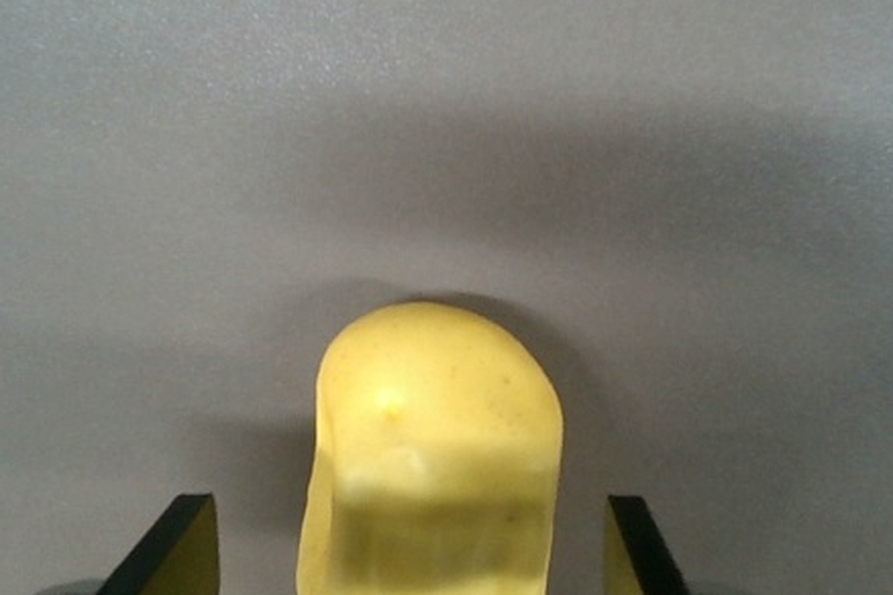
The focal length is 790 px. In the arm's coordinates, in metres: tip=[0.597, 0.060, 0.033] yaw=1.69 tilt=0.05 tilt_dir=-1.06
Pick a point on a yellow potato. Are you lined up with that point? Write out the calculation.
Yellow potato: pixel (435, 483)
Going straight down, the gripper lands at: (411, 557)
Error right in the picture ≈ 0.008 m
Error up in the picture ≈ 0.025 m
Picture right, in the arm's axes = (cos(yaw), sin(yaw)) = (cos(1.69), sin(1.69)) = (-0.119, 0.993)
Picture up, in the arm's axes = (-sin(yaw), cos(yaw)) = (-0.993, -0.119)
Move = error right × picture right + error up × picture up = 0.008 × (-0.119, 0.993) + 0.025 × (-0.993, -0.119) = (-0.026, 0.005) m
Target = tip + move = (0.597, 0.060) + (-0.026, 0.005) = (0.571, 0.065) m
Length of the move = √((-0.026)² + 0.005²) = 0.026 m
Lined up (within 0.02 m)? 0.026 ≥ 0.02, so no
